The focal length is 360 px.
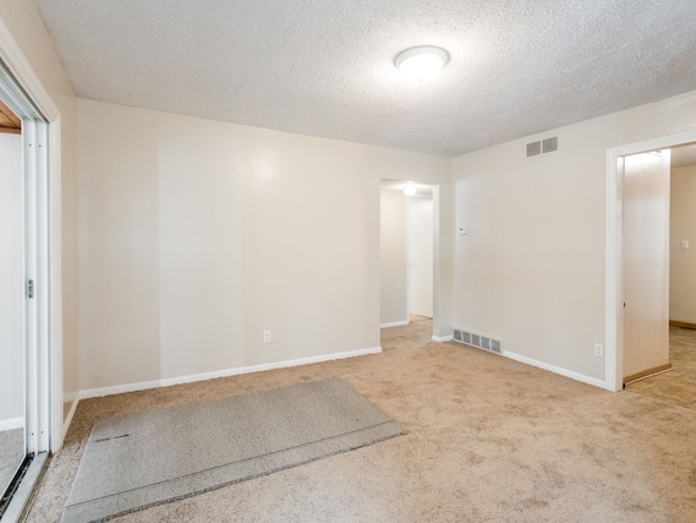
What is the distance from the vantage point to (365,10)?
1.84 m

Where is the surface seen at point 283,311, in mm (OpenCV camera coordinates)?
(-708, 546, 3852)

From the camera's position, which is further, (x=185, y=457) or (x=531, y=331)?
(x=531, y=331)

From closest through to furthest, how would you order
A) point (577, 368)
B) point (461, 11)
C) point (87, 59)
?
point (461, 11) → point (87, 59) → point (577, 368)

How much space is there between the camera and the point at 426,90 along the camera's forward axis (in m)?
2.77

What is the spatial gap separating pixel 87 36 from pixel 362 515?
3049 mm

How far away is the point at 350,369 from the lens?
149 inches

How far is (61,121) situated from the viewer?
2.39 meters

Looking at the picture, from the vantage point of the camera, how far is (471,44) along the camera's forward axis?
215 centimetres

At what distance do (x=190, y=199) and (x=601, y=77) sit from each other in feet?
11.4

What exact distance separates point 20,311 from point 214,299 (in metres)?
1.42

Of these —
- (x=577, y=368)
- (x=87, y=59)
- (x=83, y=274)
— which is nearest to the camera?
(x=87, y=59)

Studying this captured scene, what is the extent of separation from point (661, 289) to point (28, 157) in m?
5.58

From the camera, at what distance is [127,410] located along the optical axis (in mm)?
2763

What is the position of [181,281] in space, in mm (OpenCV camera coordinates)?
(-1577, 186, 3336)

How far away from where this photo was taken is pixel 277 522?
5.47ft

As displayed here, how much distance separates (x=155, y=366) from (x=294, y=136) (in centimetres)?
268

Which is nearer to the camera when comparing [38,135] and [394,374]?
[38,135]

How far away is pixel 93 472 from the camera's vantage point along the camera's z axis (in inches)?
78.8

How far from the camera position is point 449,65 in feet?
7.85

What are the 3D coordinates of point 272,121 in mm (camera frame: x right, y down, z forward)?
(-751, -1377, 3496)

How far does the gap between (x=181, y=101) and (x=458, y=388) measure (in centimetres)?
350

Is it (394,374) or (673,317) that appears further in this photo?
(673,317)
